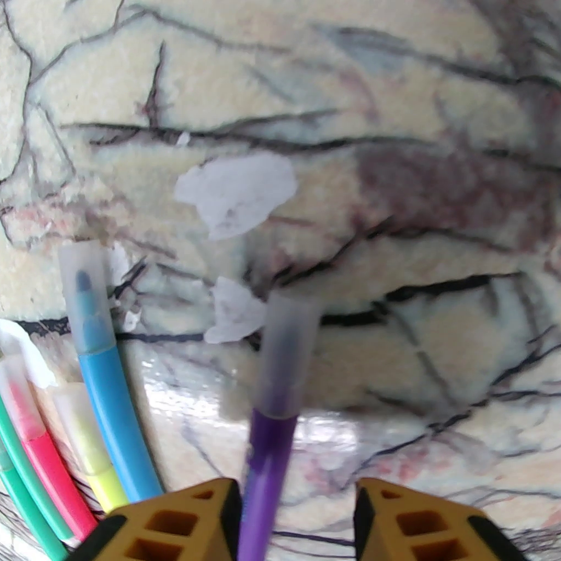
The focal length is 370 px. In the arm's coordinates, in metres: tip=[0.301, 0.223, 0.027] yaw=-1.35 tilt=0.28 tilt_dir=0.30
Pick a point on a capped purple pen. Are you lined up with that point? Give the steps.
Capped purple pen: pixel (267, 454)
Where the gripper would land: (308, 416)
Offset right in the image ~ -0.012 m
Offset up in the image ~ -0.009 m
Image right, in the arm's axes = (cos(yaw), sin(yaw)) = (cos(-1.35), sin(-1.35)) = (0.219, -0.976)
Image up, in the arm's axes = (-sin(yaw), cos(yaw)) = (0.976, 0.219)
Move = offset right * image right + offset up * image up = -0.012 * (0.219, -0.976) + (-0.009) * (0.976, 0.219) = (-0.011, 0.010) m
Goal = tip + move = (0.301, 0.223) + (-0.011, 0.010) = (0.290, 0.233) m
Length of the move = sqrt((-0.011)**2 + 0.010**2) = 0.015 m
Lined up (within 0.02 m)? 0.015 < 0.02, so yes
